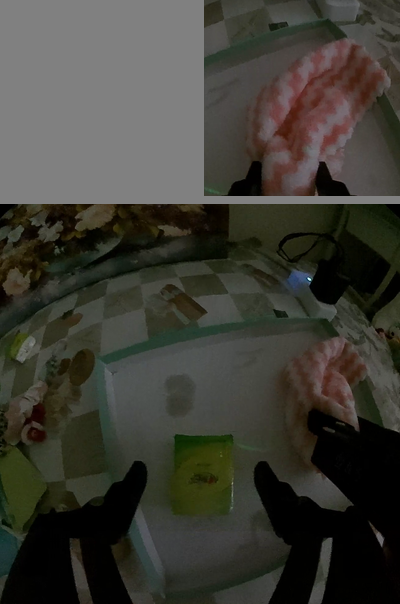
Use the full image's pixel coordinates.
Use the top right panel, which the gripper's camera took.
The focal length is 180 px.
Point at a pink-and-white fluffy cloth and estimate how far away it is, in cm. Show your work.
Position in the image: (310, 112)
Edge pixels: (257, 96), (343, 155)
Size in the image = √((343 − 257)² + (155 − 96)²) = 104 px
Physical size ≈ 8.5 cm
Depth = focal length × physical size ÷ size in the image = 180 × 8.5 ÷ 104 = 14.7 cm
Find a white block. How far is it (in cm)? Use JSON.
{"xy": [340, 9], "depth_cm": 18.8}
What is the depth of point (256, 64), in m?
0.181
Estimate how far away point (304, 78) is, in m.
0.137
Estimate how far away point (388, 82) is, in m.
0.131
